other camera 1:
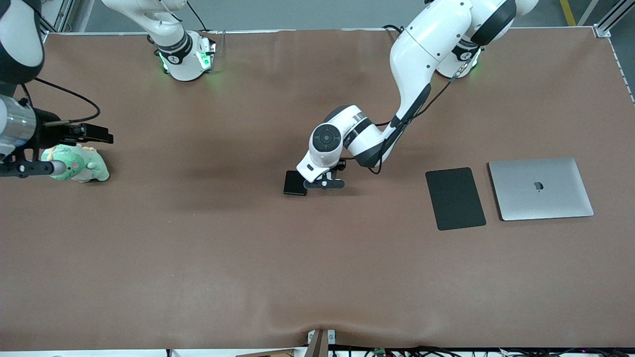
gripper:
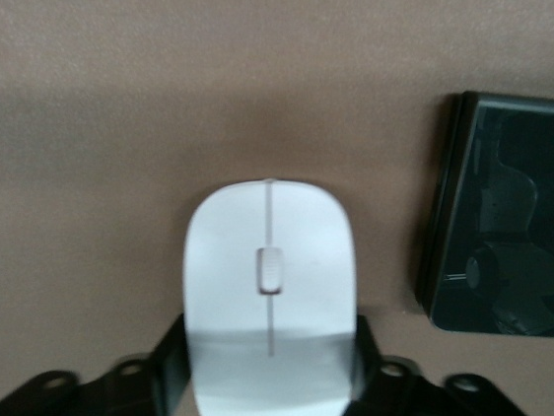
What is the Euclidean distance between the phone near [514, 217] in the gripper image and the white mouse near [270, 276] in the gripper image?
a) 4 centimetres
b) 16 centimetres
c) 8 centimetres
c) 8 centimetres
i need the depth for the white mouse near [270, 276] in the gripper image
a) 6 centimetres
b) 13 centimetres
b) 13 centimetres
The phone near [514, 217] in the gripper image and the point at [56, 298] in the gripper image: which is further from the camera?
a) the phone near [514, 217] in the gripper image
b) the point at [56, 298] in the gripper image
b) the point at [56, 298] in the gripper image
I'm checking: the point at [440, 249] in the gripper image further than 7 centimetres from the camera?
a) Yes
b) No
a) Yes
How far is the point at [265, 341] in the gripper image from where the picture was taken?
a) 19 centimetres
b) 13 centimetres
b) 13 centimetres
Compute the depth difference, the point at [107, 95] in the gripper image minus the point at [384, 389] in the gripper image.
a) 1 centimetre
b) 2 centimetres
b) 2 centimetres
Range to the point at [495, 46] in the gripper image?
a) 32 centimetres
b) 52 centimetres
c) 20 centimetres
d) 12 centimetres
d) 12 centimetres
